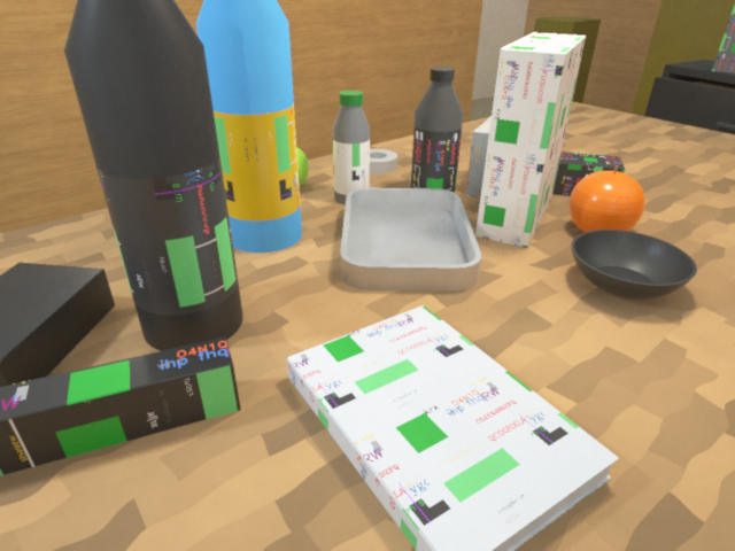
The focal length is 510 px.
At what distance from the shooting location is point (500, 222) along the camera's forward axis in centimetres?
59.6

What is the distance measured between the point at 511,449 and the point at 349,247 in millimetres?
321

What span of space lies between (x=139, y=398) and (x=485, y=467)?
22.7 centimetres

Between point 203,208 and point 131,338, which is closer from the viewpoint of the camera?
point 203,208

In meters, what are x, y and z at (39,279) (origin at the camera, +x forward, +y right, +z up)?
(0.448, -0.289, -0.004)

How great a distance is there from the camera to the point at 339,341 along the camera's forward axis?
0.414 metres

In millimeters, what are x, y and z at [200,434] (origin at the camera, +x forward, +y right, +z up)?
(356, -117, -111)

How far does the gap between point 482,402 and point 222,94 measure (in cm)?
37.1

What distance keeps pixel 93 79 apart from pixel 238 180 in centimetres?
22.4

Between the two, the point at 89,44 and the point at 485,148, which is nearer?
the point at 89,44

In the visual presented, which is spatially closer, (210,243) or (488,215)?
(210,243)

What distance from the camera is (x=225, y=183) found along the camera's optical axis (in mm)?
549

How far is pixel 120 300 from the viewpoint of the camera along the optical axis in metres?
0.497

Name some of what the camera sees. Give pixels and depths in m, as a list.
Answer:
- book [448,434]: 0.333 m
- tray [408,240]: 0.604 m
- bottle [436,134]: 0.643 m
- box [526,134]: 0.537 m

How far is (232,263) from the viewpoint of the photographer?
16.99 inches

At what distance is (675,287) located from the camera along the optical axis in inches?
18.51

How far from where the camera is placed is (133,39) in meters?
0.310

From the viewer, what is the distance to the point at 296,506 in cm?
30.9
